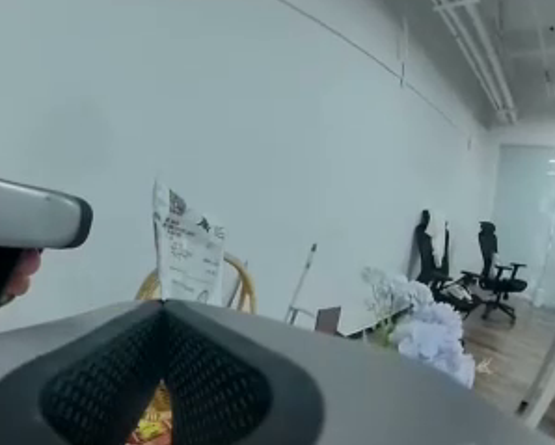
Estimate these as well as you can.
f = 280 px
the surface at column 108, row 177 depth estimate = 67.6cm
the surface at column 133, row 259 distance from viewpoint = 79.9cm
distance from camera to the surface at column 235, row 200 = 103.4cm
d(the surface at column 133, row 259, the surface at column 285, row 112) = 81.6cm
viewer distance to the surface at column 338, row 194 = 151.1cm
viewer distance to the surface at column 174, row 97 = 76.2cm
